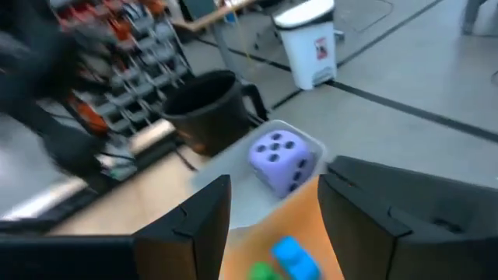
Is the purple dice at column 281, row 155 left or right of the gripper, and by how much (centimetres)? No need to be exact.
Probably 4cm right.

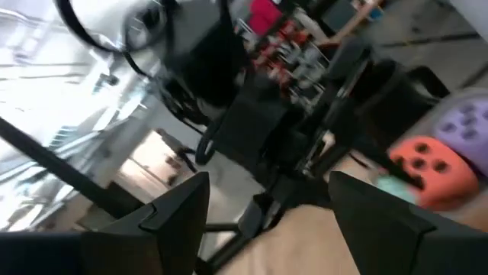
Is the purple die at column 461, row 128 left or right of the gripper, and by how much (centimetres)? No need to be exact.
Probably 27cm right.

